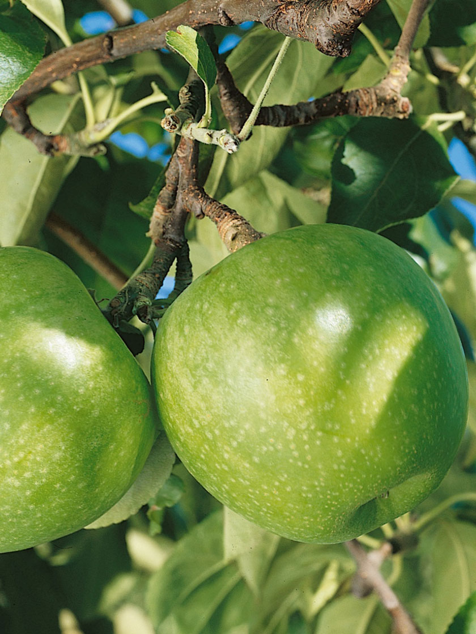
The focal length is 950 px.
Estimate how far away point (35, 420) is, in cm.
20.2
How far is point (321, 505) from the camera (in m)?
0.20
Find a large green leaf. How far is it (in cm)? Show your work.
Location: (279, 91)
Edge pixels: (221, 197), (294, 40)
Span in pixels = sqrt((294 - 221)^2 + (197 - 40)^2) = 173 px
Physical span: about 5.2 cm
Depth = focal length * physical span / span in pixels = 950 * 5.2 / 173 = 28.6 cm
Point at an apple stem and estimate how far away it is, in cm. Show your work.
Location: (264, 93)
Edge pixels: (241, 141), (288, 37)
Span in pixels = sqrt((288 - 241)^2 + (141 - 37)^2) = 114 px
Physical span: about 2.5 cm
Depth = focal length * physical span / span in pixels = 950 * 2.5 / 114 = 20.8 cm
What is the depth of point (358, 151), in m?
0.28
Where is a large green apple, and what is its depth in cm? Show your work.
Location: (312, 381)
Edge pixels: (203, 275), (426, 496)
Span in pixels = sqrt((426 - 203)^2 + (496 - 275)^2) = 314 px
Physical span: about 6.6 cm
Depth = focal length * physical span / span in pixels = 950 * 6.6 / 314 = 20.0 cm
